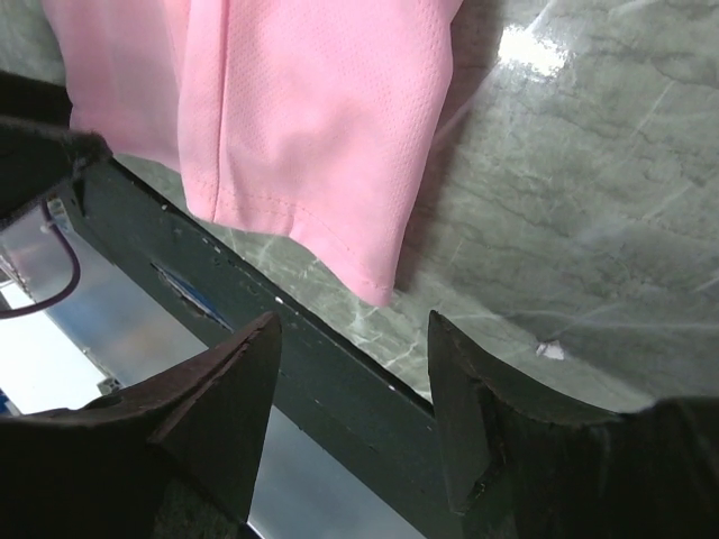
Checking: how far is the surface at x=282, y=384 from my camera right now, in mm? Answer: 297 mm.
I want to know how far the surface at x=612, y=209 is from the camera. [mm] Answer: 115 mm.
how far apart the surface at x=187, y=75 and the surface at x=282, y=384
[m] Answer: 0.204 m.
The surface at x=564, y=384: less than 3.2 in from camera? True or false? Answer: False.
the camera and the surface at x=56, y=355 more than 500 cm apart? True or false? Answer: False.
